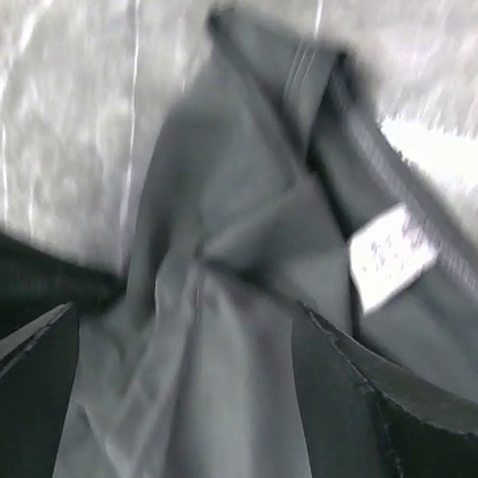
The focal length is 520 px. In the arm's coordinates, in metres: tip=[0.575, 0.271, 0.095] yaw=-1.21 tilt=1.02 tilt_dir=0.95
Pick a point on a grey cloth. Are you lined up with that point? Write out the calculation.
Grey cloth: pixel (183, 473)
Spot straight below the gripper: (311, 288)
Error right in the picture ≈ -0.067 m
Error up in the picture ≈ -0.098 m
Picture right, in the arm's axes = (cos(yaw), sin(yaw)) = (cos(-1.21), sin(-1.21)) = (0.353, -0.936)
Picture up, in the arm's axes = (-sin(yaw), cos(yaw)) = (0.936, 0.353)
Move = error right × picture right + error up × picture up = -0.067 × (0.353, -0.936) + (-0.098) × (0.936, 0.353) = (-0.115, 0.028) m
New position = tip + move = (0.575, 0.271) + (-0.115, 0.028) = (0.460, 0.299) m
Distance to move = √((-0.115)² + 0.028²) = 0.118 m
Lined up (within 0.02 m)? 0.118 ≥ 0.02, so no
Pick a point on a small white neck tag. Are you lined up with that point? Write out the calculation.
Small white neck tag: pixel (391, 252)
Spot straight below the gripper: (311, 288)
Error right in the picture ≈ 0.031 m
Error up in the picture ≈ 0.016 m
Picture right, in the arm's axes = (cos(yaw), sin(yaw)) = (cos(-1.21), sin(-1.21)) = (0.353, -0.936)
Picture up, in the arm's axes = (-sin(yaw), cos(yaw)) = (0.936, 0.353)
Move = error right × picture right + error up × picture up = 0.031 × (0.353, -0.936) + 0.016 × (0.936, 0.353) = (0.026, -0.023) m
New position = tip + move = (0.575, 0.271) + (0.026, -0.023) = (0.601, 0.248) m
Distance to move = √(0.026² + (-0.023)²) = 0.035 m
Lined up (within 0.02 m)? 0.035 ≥ 0.02, so no
